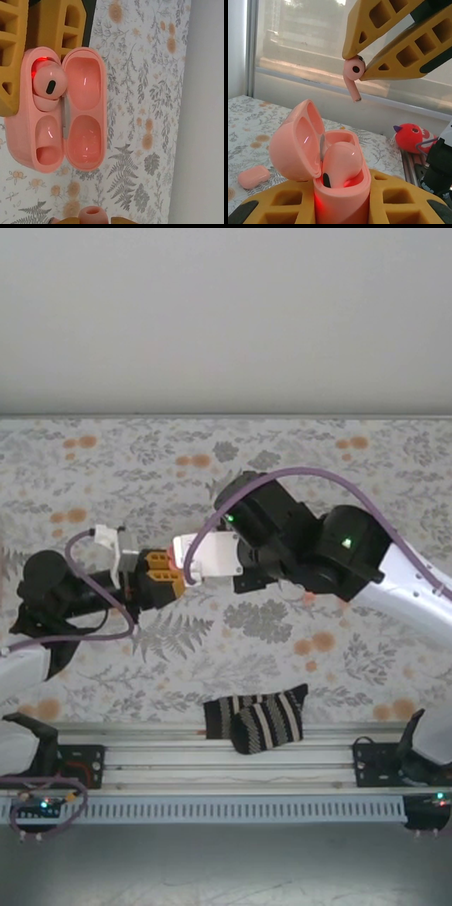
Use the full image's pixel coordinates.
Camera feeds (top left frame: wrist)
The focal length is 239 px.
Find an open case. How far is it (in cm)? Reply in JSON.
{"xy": [84, 131], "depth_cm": 12.2}
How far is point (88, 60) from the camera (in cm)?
11.2
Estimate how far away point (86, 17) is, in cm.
12.7
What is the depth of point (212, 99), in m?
0.637
